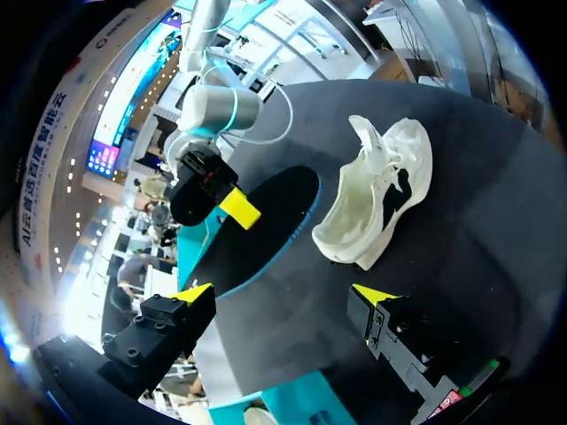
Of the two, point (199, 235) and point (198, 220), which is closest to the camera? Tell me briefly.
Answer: The nearer one is point (198, 220).
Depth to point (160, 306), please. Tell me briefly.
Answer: 6.1 cm or so.
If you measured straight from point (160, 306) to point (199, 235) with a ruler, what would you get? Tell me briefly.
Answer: Approximately 88.6 cm.
